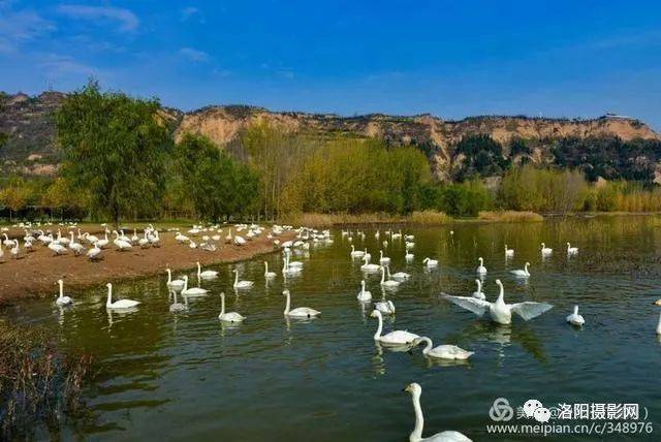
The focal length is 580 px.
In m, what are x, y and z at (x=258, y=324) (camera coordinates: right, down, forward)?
(-2.45, 3.54, 19.77)

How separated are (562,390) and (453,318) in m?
7.39

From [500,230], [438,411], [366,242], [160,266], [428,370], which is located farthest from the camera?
[500,230]

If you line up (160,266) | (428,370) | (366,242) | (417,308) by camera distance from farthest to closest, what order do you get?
1. (366,242)
2. (160,266)
3. (417,308)
4. (428,370)

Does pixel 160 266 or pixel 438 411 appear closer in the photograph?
pixel 438 411

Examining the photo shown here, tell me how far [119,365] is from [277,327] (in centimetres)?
549

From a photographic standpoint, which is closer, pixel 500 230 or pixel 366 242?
pixel 366 242

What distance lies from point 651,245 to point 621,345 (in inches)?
1525

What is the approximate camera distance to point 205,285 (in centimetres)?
2911

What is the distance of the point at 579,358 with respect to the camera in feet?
49.0

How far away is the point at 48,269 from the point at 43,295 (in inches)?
157

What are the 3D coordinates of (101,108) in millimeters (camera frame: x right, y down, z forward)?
(-22077, -10814, 55906)

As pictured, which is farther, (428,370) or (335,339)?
(335,339)

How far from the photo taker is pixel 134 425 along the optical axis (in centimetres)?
1122

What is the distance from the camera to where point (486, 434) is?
10609 millimetres

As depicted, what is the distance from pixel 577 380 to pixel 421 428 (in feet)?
17.7

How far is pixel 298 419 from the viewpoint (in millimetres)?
11445

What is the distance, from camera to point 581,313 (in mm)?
20500

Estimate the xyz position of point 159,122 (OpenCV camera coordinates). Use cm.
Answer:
(-1997, -1152, 6769)

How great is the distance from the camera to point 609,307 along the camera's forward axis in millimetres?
21578

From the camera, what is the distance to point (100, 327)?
19547 mm

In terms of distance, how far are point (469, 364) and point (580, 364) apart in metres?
2.77

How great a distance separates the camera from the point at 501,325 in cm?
1864
